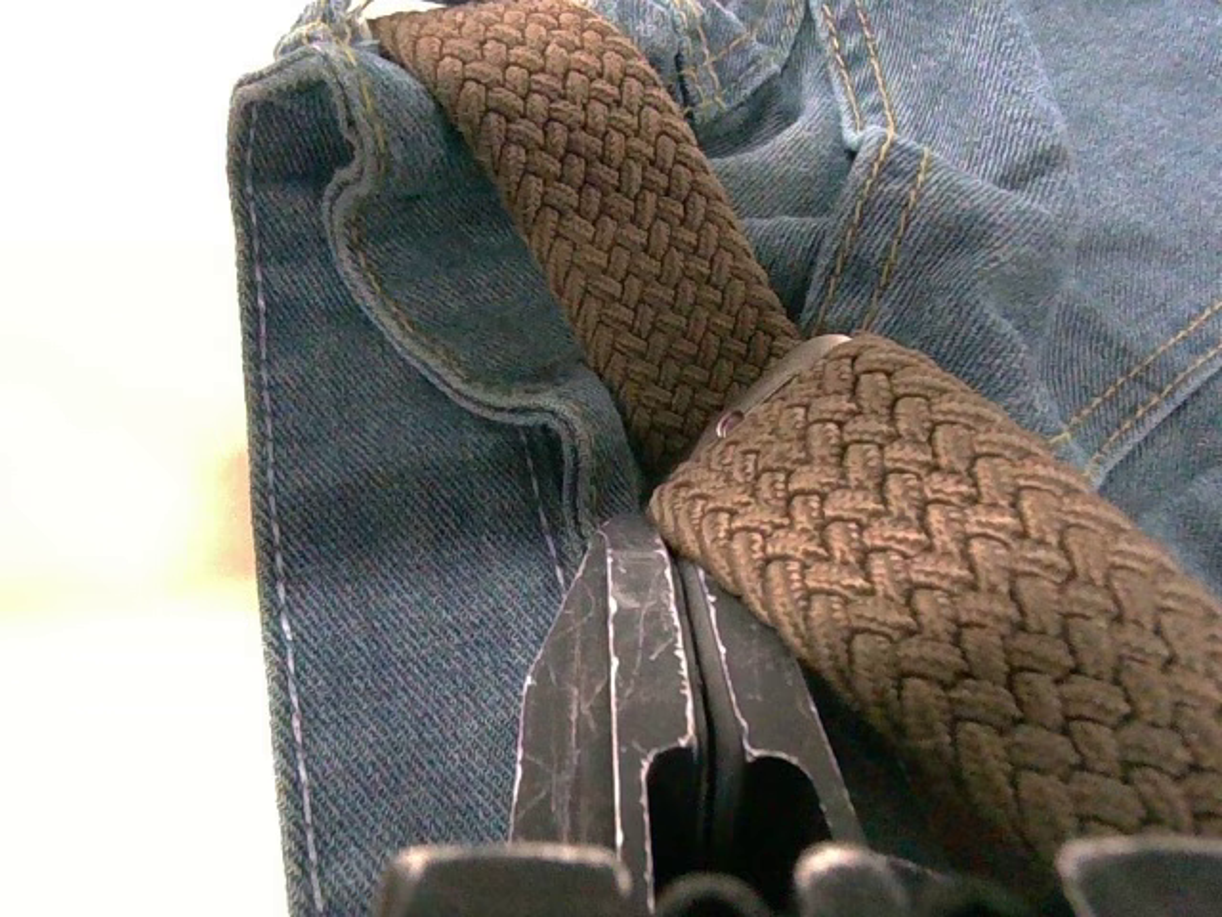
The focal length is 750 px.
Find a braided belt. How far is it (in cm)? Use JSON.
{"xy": [999, 621], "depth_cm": 6.1}
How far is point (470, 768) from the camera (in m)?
0.087
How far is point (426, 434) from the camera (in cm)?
10.5
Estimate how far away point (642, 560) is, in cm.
7.6
